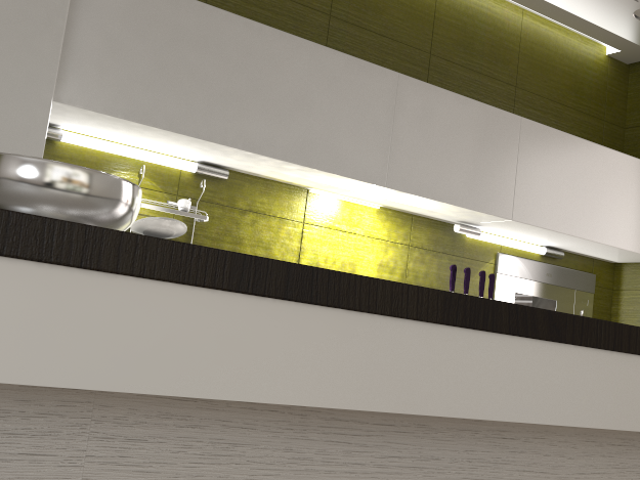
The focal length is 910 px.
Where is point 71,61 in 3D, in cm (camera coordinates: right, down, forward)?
(-71, -51, 263)

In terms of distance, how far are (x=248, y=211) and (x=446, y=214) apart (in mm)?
839

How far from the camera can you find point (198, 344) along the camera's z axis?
3.91 ft

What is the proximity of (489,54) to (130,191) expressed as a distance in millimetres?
2951

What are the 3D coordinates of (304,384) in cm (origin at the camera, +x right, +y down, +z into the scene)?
(-2, 20, 128)

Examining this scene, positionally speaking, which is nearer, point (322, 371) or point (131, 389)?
point (131, 389)

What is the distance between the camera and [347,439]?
5.13ft

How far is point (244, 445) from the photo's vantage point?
145cm

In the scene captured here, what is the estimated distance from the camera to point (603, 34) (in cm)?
423

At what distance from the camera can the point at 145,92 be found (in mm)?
2756

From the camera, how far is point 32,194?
1.27 meters

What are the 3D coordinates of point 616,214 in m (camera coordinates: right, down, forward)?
(1.32, -0.11, 3.96)

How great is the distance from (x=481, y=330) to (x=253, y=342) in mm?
419

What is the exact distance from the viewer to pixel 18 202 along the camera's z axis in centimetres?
128

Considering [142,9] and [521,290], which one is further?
[521,290]

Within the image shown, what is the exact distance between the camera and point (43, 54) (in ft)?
8.06

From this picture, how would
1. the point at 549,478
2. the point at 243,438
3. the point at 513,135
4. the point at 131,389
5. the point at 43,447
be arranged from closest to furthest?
1. the point at 131,389
2. the point at 43,447
3. the point at 243,438
4. the point at 549,478
5. the point at 513,135

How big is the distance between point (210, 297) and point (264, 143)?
71.5 inches

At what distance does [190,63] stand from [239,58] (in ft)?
0.57

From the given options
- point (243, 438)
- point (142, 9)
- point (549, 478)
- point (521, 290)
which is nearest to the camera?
point (243, 438)

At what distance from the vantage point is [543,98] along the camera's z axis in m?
4.21

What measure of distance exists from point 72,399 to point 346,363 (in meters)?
0.39

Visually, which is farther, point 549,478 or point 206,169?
point 206,169
